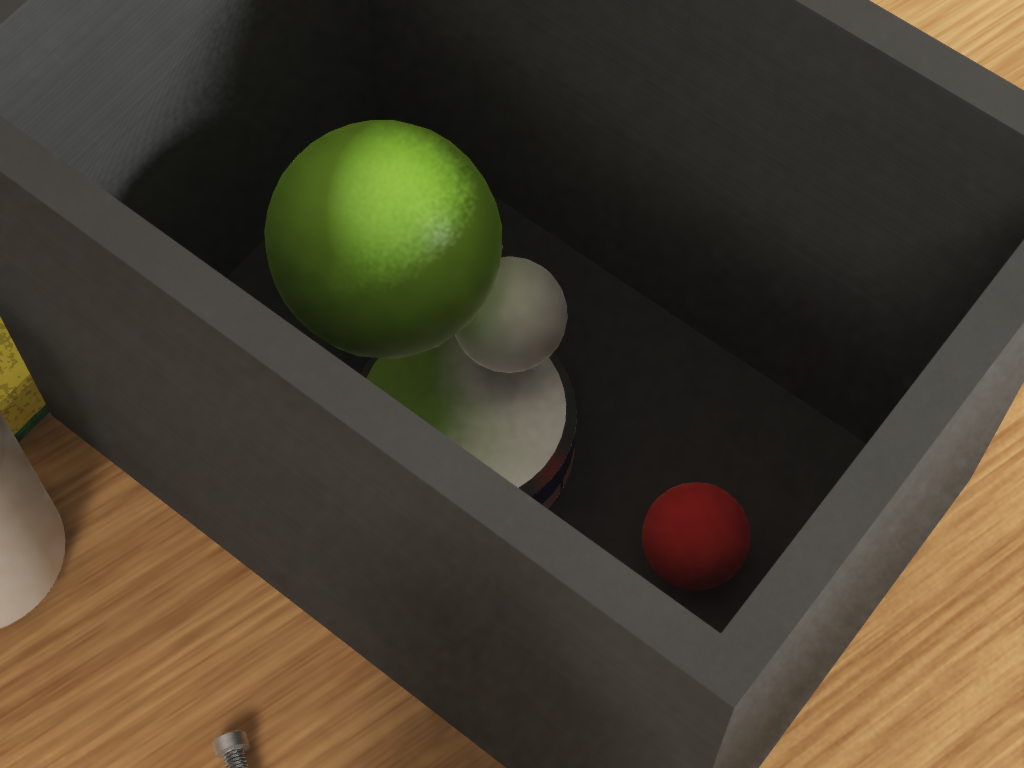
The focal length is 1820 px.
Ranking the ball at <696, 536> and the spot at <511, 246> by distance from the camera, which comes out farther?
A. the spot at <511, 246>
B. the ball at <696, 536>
A.
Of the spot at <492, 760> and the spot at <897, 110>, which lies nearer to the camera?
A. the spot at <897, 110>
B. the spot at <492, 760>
A.
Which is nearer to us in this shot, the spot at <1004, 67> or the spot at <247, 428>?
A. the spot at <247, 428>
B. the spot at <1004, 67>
A.
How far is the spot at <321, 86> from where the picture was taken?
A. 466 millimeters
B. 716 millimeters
B.
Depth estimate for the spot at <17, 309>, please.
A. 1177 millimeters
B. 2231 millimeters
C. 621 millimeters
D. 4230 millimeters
C.
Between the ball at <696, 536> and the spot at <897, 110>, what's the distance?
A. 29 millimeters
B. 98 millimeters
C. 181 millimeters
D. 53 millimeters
C.
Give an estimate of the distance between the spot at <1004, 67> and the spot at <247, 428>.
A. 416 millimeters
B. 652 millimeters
A.
